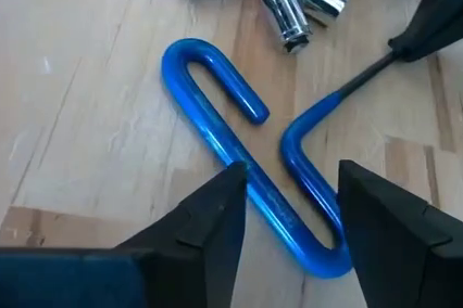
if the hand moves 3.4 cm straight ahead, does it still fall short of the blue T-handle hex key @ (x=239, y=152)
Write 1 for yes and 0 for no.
0
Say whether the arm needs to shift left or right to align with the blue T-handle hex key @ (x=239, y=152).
left
